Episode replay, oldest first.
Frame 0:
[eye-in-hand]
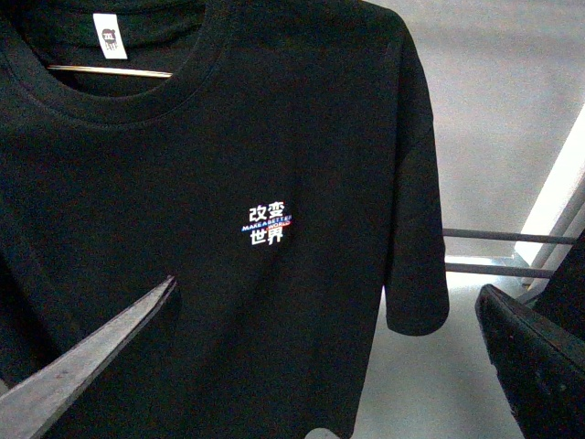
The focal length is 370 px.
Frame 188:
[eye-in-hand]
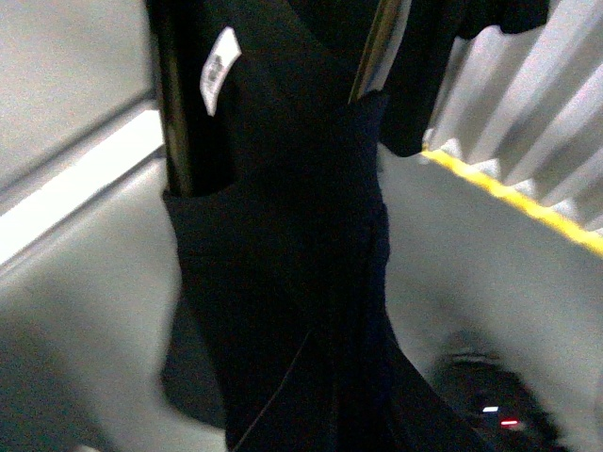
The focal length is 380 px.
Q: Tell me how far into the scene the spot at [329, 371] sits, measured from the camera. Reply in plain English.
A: 2.7 inches.
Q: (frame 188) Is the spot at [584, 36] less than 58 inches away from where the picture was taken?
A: yes
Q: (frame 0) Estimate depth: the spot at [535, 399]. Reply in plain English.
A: The depth is 3.1 inches.
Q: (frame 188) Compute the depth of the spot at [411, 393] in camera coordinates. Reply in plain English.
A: Roughly 2.5 inches from the viewpoint.
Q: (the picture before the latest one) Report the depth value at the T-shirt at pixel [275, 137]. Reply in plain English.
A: It's 11.7 inches away.
